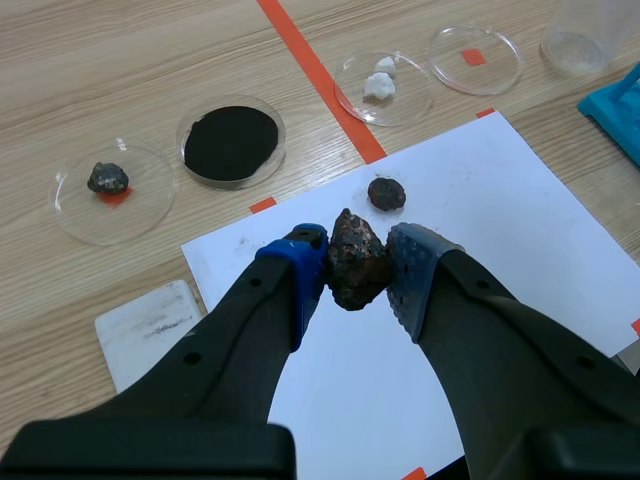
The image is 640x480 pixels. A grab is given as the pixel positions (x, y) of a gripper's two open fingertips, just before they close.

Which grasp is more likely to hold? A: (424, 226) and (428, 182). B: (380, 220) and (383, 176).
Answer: B

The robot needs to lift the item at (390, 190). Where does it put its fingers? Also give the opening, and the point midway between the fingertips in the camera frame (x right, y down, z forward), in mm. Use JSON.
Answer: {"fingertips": [[384, 223], [386, 175]], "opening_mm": 43, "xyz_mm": [47, -37, 301]}

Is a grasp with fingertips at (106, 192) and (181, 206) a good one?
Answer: No

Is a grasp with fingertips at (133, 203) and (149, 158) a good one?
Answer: No

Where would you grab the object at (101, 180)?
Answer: [[105, 208], [120, 162]]

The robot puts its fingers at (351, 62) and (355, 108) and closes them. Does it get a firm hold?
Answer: No

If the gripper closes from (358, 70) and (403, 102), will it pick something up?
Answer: Yes

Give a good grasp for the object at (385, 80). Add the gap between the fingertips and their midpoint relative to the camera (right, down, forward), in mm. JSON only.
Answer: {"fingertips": [[376, 118], [389, 51]], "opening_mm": 86, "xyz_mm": [54, -148, 353]}

